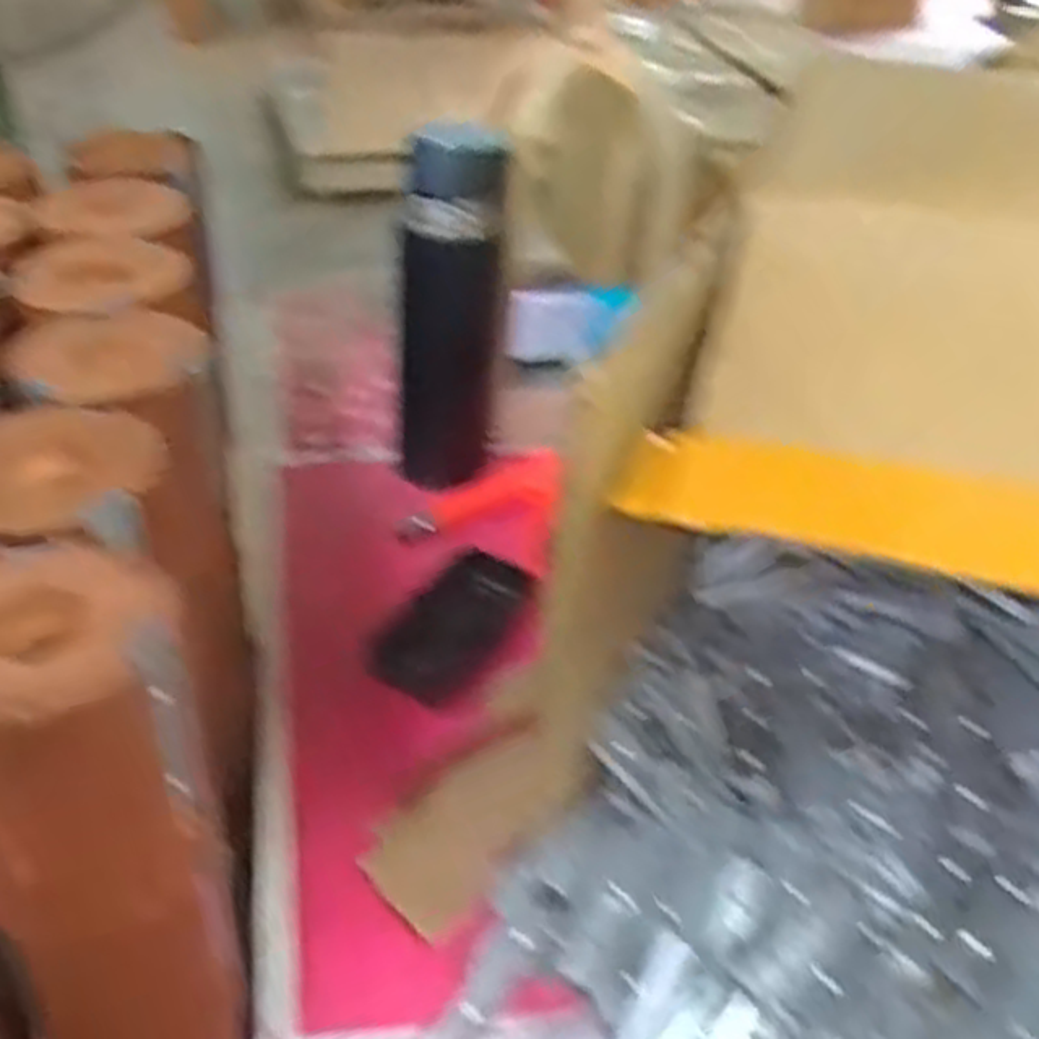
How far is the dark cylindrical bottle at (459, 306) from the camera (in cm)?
73.7
